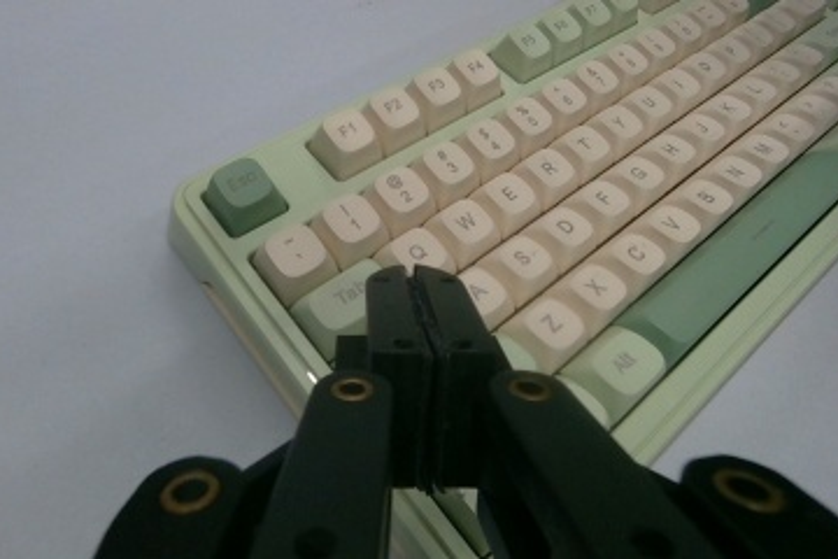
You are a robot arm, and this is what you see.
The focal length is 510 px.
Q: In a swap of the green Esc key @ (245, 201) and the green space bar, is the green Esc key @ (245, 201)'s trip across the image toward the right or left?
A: right
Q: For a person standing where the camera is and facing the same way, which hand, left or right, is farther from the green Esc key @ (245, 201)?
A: right
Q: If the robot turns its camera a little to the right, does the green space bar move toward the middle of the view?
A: yes
